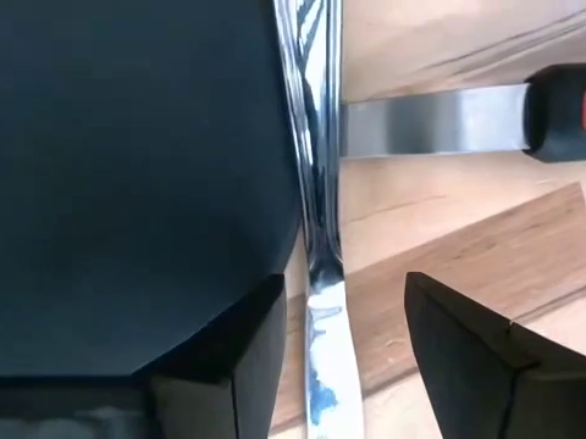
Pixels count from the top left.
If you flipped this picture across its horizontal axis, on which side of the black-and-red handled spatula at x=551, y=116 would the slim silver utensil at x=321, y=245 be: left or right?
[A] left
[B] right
A
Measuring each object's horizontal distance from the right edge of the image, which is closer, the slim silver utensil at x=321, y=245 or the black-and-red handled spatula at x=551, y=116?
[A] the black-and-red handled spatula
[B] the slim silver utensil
A
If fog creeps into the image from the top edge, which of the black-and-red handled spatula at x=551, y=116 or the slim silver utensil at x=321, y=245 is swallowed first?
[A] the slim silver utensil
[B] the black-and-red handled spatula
B
